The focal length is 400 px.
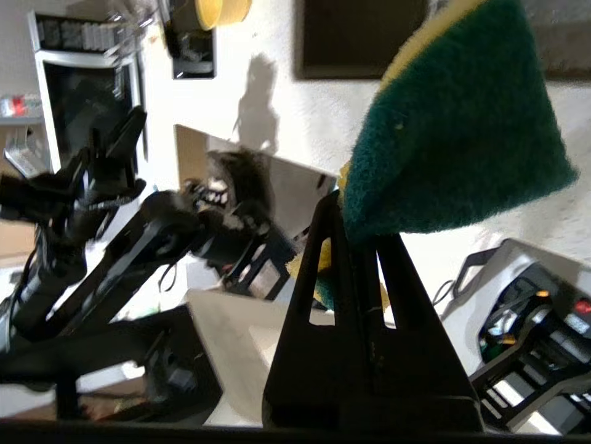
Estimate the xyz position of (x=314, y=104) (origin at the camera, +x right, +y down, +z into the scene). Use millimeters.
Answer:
(22, -135, 455)

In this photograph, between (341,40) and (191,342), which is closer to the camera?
(191,342)

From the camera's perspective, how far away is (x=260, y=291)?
64.6 cm

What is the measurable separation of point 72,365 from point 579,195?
13.90 inches

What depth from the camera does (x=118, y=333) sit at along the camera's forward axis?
0.987ft

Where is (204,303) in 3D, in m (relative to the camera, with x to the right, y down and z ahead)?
(-0.076, 0.068, 0.339)

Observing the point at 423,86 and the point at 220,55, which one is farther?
the point at 220,55

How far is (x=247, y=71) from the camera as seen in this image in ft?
2.00

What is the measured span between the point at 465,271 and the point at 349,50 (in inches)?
30.21

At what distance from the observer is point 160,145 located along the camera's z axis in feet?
4.37

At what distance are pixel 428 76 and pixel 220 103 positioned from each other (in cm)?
69.1

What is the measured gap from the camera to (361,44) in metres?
0.52

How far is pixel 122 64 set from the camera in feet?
4.13

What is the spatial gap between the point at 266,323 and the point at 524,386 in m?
0.77

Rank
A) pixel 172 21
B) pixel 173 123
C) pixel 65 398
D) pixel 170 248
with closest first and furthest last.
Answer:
pixel 65 398 < pixel 170 248 < pixel 172 21 < pixel 173 123

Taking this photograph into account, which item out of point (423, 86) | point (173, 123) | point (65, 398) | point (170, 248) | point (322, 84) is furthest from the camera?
point (173, 123)

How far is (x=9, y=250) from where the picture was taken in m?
3.10

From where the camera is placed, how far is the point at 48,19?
3.722ft

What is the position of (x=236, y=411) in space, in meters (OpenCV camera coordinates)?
(-0.038, 0.122, 0.257)

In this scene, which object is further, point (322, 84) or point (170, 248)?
point (170, 248)

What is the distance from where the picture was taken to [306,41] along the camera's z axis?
48.5cm

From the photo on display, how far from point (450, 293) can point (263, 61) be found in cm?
83.7

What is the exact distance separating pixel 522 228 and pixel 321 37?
1.164ft
